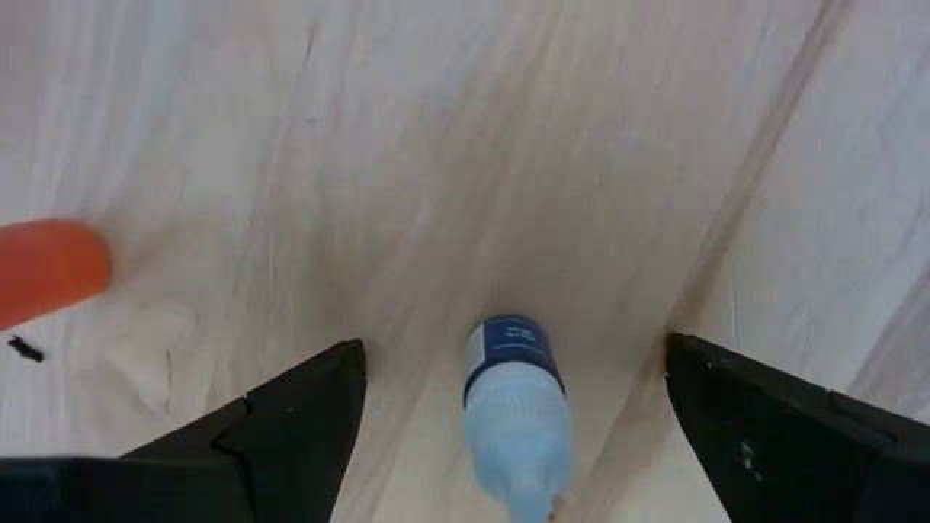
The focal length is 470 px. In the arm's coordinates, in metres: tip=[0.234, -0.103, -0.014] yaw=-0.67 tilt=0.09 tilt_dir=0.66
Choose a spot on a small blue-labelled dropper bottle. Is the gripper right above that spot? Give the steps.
Small blue-labelled dropper bottle: pixel (512, 408)
Where the gripper would land: (512, 347)
Offset right in the image ≈ -0.003 m
Offset up in the image ≈ 0.003 m
Image right, in the arm's axes = (cos(yaw), sin(yaw)) = (cos(-0.67), sin(-0.67)) = (0.784, -0.621)
Image up, in the arm's axes = (-sin(yaw), cos(yaw)) = (0.621, 0.784)
Move = offset right × image right + offset up × image up = -0.003 × (0.784, -0.621) + 0.003 × (0.621, 0.784) = (0.000, 0.004) m
Target = tip + move = (0.234, -0.103) + (0.000, 0.004) = (0.234, -0.099) m
Length of the move = √(0.000² + 0.004²) = 0.004 m
Lined up (within 0.02 m)? 0.004 < 0.02, so yes
